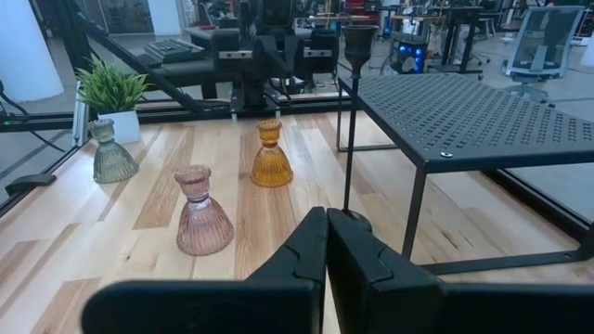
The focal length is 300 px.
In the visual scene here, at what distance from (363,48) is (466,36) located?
13.942ft

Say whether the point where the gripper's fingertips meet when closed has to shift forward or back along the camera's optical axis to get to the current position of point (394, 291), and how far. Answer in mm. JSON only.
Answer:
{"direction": "back", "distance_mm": 62}

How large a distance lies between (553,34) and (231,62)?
339.5 centimetres

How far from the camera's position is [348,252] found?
0.071 m

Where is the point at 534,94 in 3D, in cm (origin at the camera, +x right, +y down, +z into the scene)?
(248.6, -77.8, 315.1)

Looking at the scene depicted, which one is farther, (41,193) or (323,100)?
(323,100)

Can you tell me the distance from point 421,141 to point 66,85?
13.684 feet

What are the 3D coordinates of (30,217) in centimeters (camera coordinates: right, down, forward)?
(-35.9, 6.6, 40.2)

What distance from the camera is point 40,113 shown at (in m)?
0.706

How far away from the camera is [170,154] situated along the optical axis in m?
0.565

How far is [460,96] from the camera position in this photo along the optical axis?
16.01 inches

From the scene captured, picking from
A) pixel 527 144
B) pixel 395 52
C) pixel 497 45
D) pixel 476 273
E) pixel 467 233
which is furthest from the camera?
pixel 497 45

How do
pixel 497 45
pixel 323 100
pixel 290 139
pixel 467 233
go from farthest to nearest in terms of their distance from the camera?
pixel 497 45 → pixel 323 100 → pixel 290 139 → pixel 467 233

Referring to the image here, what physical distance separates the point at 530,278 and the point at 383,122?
218 millimetres

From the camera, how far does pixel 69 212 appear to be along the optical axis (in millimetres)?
410

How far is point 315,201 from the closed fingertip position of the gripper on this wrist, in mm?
321

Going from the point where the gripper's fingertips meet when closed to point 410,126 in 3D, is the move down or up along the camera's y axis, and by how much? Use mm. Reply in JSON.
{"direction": "up", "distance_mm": 62}

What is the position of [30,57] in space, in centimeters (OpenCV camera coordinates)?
(-263.8, -108.5, 295.6)

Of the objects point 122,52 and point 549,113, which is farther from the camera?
point 122,52

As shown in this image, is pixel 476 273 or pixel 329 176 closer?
pixel 476 273

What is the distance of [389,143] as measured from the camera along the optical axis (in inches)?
23.66

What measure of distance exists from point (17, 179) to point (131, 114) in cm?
20.5

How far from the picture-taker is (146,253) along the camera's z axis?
0.342m

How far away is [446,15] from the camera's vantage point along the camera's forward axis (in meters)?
3.612

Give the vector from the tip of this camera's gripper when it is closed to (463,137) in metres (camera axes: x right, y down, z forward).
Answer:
(0.149, -0.048, 0.180)

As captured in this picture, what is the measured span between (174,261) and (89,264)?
92 mm

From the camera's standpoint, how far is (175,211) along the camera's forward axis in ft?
1.352
